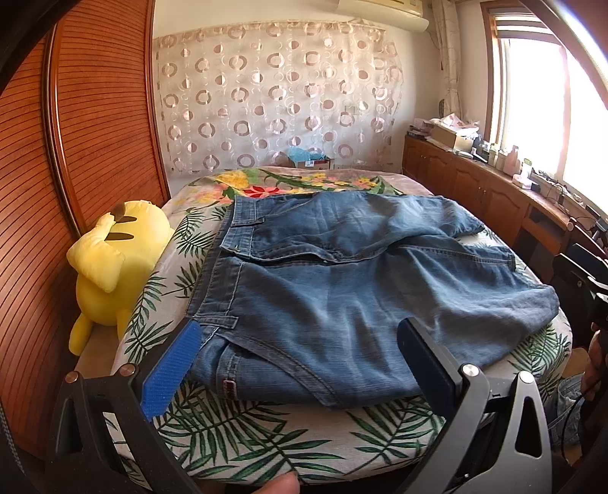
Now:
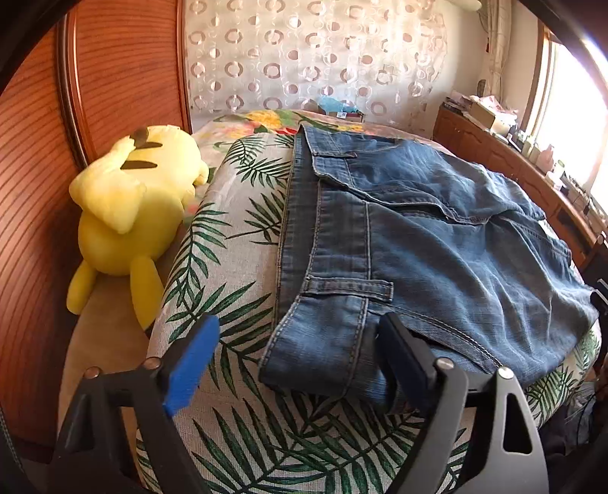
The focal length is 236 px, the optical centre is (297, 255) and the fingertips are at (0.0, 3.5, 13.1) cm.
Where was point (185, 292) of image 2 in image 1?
[136, 327]
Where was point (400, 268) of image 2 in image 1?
[246, 307]
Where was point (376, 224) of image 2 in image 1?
[243, 278]
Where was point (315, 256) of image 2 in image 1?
[203, 303]
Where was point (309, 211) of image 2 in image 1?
[210, 274]
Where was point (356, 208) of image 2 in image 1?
[233, 269]
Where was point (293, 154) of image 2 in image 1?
[220, 226]
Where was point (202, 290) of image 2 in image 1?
[144, 326]
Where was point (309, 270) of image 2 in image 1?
[197, 312]
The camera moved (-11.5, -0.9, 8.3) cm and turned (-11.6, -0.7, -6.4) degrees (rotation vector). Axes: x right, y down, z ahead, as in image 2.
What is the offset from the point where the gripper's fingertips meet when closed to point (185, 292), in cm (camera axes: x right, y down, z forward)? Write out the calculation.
Match in image 1: (136, 327)
Lens distortion: too large to triangulate
Depth ≈ 15.1 cm
Right of the camera ≈ -7.9 cm
Down from the camera ≈ 2.6 cm
Offset = (right, down, depth) − fingertips = (-7.9, 2.6, 15.1) − (0.0, 3.5, 13.1) = (-7.9, -0.9, 2.0) cm
Between the fingers? no
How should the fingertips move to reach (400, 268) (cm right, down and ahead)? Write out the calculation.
Match in image 1: (246, 307)
Lens distortion: small
Corrected for the turn = (246, 307) rotated by (11.6, 0.7, 6.4) degrees = (247, 253)
Disparity in x = 247 − 400 = -153 px
Pixels from centre = 247 − 297 = -50 px
Depth = (focal length × move right − pixels from centre × move ahead) ÷ disparity = (236 × (-11.5) − (-50) × 8.3) ÷ (-153) = (-2714 − (-415)) ÷ (-153) = -2299 ÷ (-153) = 15.0 cm
Right of the camera ≈ 7.0 cm
Down from the camera ≈ 0.9 cm
Offset = (right, down, depth) − fingertips = (7.0, 0.9, 15.0) − (0.0, 3.5, 13.1) = (7.0, -2.6, 1.9) cm
Between the fingers? no
